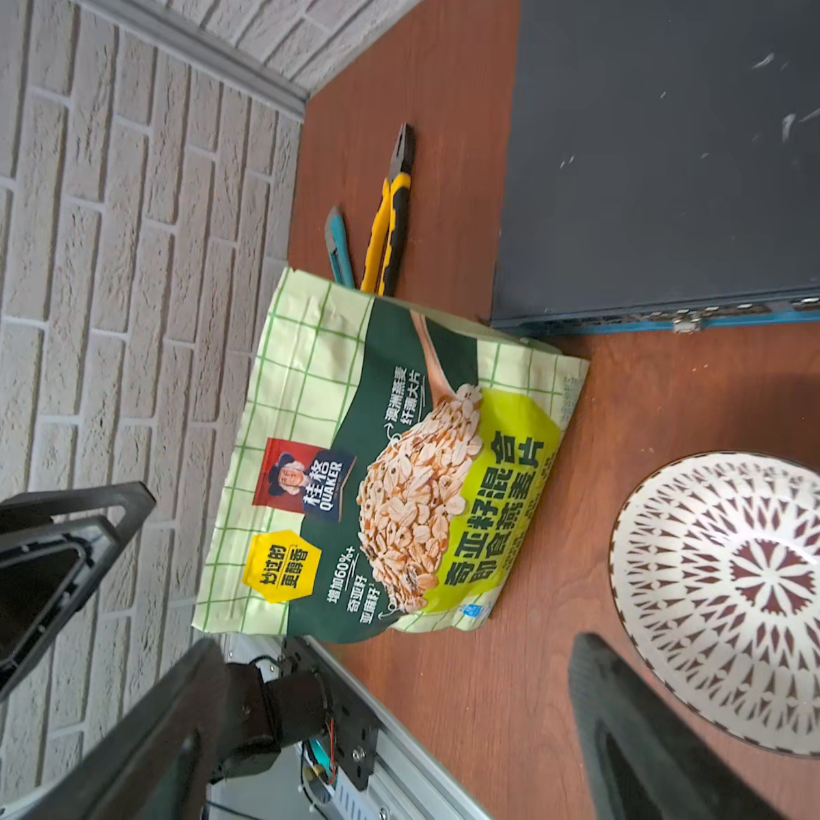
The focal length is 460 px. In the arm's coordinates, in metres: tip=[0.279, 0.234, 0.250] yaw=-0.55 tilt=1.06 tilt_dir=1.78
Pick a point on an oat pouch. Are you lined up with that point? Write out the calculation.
Oat pouch: pixel (393, 454)
Going straight down, the gripper lands at: (745, 577)
Gap right in the image ≈ -0.131 m
Gap up in the image ≈ 0.059 m
Image right, in the arm's axes = (cos(yaw), sin(yaw)) = (cos(-0.55), sin(-0.55)) = (0.853, -0.523)
Image up, in the arm's axes = (-sin(yaw), cos(yaw)) = (0.523, 0.853)
Move = gap right × image right + gap up × image up = -0.131 × (0.853, -0.523) + 0.059 × (0.523, 0.853) = (-0.081, 0.119) m
Goal = tip + move = (0.279, 0.234) + (-0.081, 0.119) = (0.198, 0.353) m
Length of the move = √((-0.081)² + 0.119²) = 0.144 m
Lined up (within 0.02 m)? 0.144 ≥ 0.02, so no
